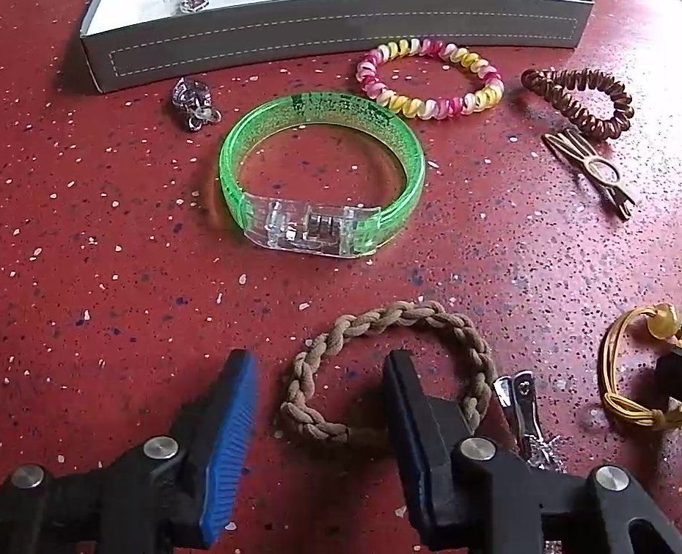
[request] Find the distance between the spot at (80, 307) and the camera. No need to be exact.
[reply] Roughly 14 cm.
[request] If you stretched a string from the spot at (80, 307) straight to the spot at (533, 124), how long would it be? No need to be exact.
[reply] roughly 21 cm
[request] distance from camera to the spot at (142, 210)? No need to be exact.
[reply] About 16 cm.
